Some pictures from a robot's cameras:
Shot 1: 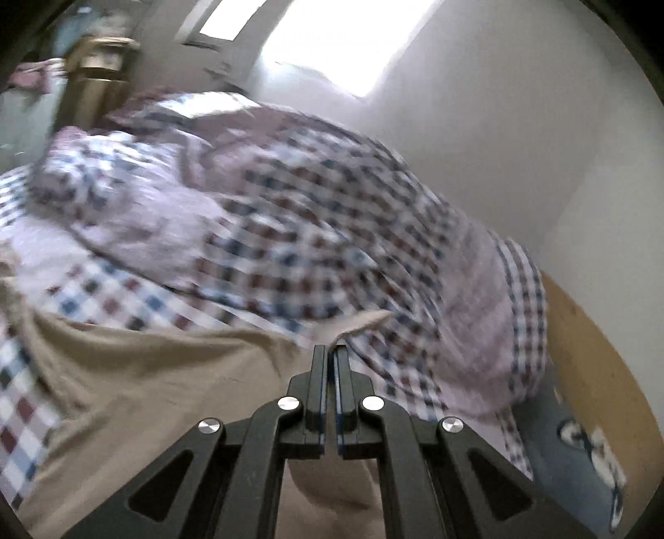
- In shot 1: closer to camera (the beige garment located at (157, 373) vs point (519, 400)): beige garment located at (157, 373)
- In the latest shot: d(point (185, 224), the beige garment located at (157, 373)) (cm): 24.9
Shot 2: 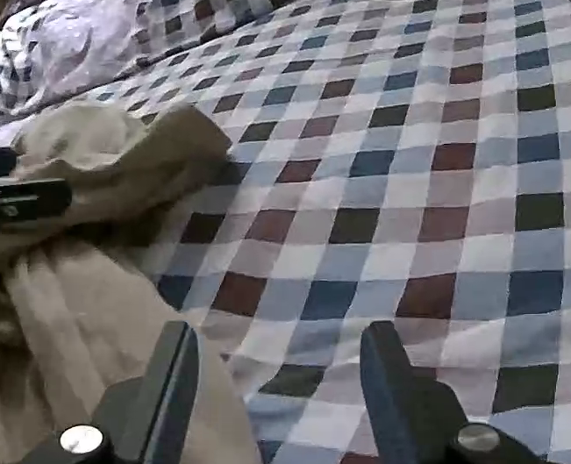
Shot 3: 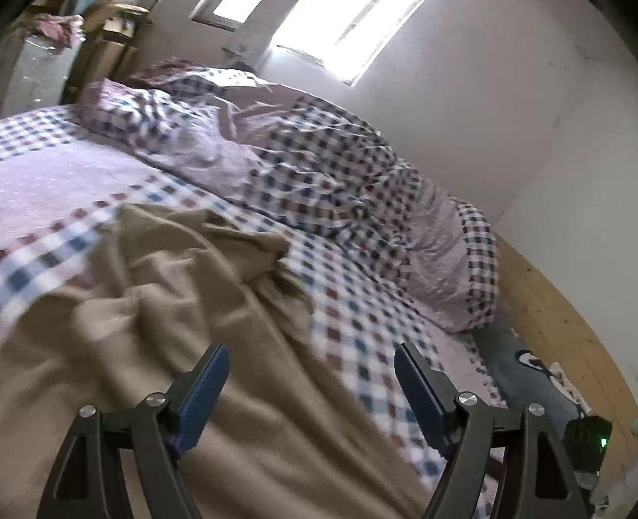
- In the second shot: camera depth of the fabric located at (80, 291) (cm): 26.4
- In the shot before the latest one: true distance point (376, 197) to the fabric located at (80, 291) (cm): 16.7
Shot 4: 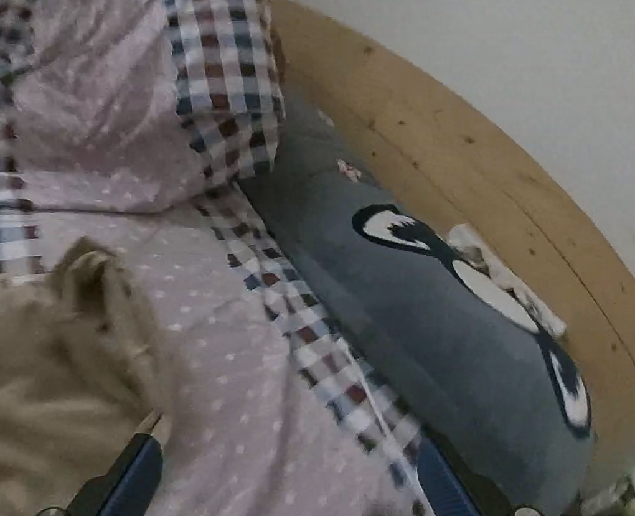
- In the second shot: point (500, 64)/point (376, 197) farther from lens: point (500, 64)
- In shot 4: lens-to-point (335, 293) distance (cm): 51.5
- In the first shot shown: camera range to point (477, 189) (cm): 91.1
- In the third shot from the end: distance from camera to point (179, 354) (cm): 10.3
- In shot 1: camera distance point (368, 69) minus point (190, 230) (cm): 40.9
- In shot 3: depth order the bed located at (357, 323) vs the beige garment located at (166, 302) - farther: bed
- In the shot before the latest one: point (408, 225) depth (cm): 87.1
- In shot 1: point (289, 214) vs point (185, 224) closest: point (185, 224)
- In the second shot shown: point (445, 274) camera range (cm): 24.2
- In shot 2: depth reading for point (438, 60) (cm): 38.0
